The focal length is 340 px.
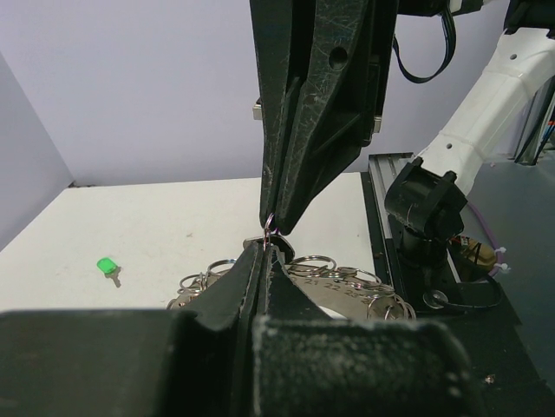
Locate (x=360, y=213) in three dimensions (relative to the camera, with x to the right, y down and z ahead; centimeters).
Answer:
(15.1, 0.2, 60.9)

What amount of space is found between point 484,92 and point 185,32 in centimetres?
51.0

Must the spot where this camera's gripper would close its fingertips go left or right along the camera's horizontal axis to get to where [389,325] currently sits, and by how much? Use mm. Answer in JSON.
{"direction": "right", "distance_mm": 16}

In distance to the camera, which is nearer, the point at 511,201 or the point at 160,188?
the point at 511,201

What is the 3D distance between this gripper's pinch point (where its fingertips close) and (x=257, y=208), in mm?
515

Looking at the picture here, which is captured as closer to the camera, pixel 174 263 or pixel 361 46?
pixel 361 46

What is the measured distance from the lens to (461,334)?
1.328 ft

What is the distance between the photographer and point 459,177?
39.0 cm

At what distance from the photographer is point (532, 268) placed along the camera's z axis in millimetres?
468

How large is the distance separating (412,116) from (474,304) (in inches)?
15.69

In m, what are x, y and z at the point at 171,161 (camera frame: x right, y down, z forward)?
(-0.248, -0.121, 0.808)

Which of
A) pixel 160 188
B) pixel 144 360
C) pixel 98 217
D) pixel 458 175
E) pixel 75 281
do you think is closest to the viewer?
pixel 144 360

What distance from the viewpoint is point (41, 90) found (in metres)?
0.729

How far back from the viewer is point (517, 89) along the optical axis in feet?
1.242

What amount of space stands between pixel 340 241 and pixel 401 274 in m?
0.115

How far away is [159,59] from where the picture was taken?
26.05 inches

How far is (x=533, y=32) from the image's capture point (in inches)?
14.68

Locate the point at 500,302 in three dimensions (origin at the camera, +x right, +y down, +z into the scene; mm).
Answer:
(287, 115, 431)

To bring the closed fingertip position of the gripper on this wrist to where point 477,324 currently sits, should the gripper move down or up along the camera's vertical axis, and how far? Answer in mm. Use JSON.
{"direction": "down", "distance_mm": 119}

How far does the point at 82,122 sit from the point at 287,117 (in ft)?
2.528

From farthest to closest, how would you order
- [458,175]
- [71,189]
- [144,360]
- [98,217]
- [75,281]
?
[71,189] > [98,217] > [75,281] > [458,175] > [144,360]

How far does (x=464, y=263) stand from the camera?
0.493 m

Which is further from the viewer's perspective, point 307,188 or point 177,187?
point 177,187

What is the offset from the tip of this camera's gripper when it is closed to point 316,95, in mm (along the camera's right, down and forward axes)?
(23, -69, 1)

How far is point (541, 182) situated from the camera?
613 millimetres

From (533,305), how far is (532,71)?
280 mm

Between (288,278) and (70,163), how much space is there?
91.5cm
